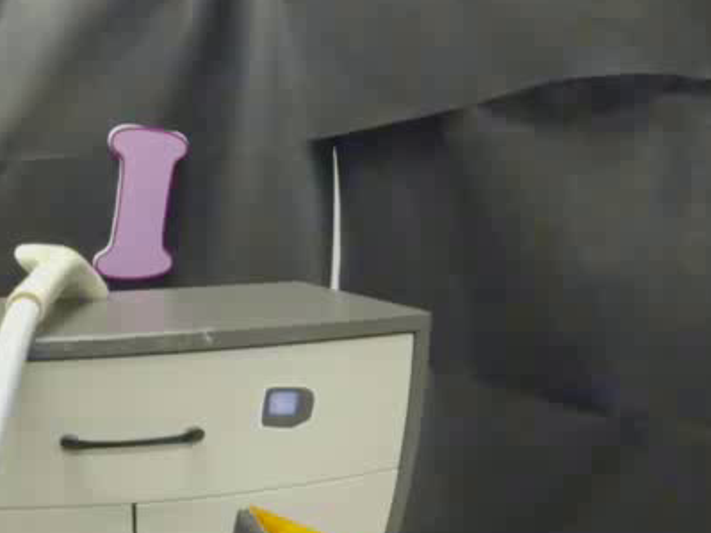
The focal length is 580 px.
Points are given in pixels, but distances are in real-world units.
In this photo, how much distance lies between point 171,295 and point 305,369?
0.851 ft

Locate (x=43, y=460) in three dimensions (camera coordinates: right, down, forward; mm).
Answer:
(-231, 178, 375)

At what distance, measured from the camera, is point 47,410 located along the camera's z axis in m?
0.374

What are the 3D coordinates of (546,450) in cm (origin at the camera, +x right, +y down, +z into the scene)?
(29.7, 27.2, 74.3)

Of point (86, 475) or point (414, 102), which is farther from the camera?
point (414, 102)

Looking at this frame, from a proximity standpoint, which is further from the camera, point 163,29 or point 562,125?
point 163,29

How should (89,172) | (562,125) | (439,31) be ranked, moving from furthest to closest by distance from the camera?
(89,172)
(439,31)
(562,125)

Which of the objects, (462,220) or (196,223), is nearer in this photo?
(462,220)

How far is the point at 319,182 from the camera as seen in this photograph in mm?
1066

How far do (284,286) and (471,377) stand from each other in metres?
0.337

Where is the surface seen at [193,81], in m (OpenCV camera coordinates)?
(-0.274, -0.398, 0.992)

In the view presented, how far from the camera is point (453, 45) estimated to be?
76.5 centimetres

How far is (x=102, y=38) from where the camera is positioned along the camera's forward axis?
88.2cm

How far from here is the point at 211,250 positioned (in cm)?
104.4

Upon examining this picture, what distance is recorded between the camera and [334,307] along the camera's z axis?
535 mm

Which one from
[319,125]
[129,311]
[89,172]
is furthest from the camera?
[319,125]

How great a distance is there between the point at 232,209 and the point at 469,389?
55.7 cm

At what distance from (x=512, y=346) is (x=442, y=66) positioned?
1.464 feet

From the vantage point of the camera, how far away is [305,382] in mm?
453

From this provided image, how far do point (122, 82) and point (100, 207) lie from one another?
264 mm

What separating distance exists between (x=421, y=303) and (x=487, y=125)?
33.6cm

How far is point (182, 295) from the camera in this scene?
638mm

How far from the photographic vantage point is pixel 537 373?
29.78 inches
